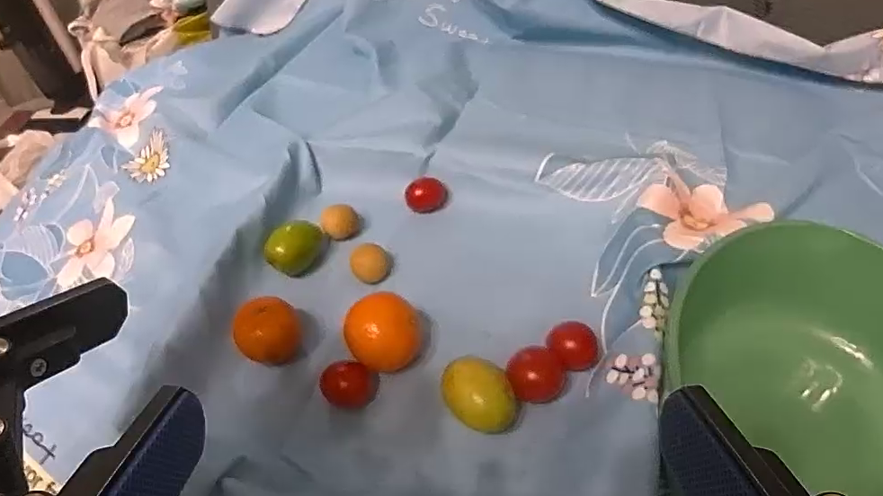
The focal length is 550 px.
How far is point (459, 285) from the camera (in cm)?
36.2
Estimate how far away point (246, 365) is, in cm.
32.2
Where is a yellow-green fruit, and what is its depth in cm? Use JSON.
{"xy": [478, 394], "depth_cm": 27.1}
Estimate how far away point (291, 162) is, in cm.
42.3
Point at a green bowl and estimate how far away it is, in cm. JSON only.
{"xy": [833, 353], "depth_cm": 27.7}
